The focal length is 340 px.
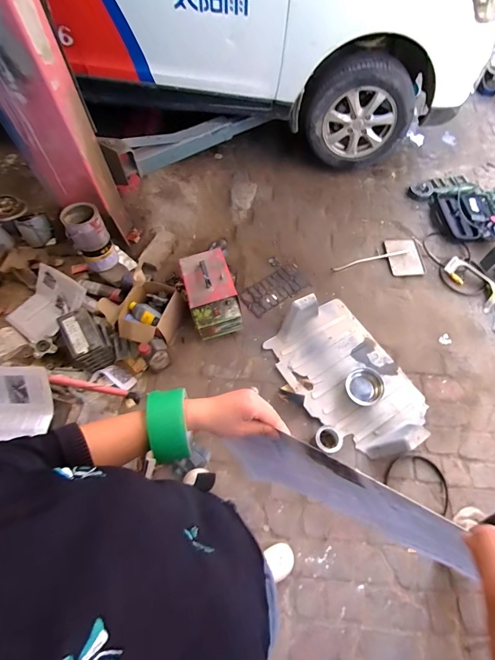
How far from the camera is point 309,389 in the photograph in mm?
1551

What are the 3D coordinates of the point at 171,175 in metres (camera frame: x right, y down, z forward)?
(-0.500, -1.021, 2.266)

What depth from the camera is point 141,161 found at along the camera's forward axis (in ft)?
6.011

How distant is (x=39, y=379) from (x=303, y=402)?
1064 mm

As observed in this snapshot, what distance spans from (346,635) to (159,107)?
2.571 m

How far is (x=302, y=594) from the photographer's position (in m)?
1.227

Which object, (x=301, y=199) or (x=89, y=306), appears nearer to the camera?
(x=89, y=306)

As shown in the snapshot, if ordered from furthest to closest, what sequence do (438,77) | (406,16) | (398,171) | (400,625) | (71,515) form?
(398,171) > (438,77) > (406,16) > (400,625) > (71,515)

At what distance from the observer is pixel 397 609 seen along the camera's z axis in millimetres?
1200

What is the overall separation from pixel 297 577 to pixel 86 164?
190.9 centimetres

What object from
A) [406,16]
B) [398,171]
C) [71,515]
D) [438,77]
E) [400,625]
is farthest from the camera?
[398,171]

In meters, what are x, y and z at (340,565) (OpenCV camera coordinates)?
(0.349, 0.878, 1.267)

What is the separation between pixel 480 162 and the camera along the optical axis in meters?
2.208

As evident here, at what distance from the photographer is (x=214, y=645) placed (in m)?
0.240

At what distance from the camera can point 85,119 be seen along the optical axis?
4.625 feet

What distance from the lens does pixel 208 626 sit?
0.810 feet

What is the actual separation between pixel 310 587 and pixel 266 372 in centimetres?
83.6

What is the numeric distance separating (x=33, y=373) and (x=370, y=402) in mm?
1236

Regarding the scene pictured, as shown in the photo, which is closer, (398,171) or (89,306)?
(89,306)

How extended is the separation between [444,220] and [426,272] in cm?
39.1

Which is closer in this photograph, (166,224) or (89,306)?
(89,306)

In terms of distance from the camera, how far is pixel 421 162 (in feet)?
7.255

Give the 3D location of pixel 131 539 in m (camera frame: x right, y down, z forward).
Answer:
(-0.083, 0.151, 0.249)
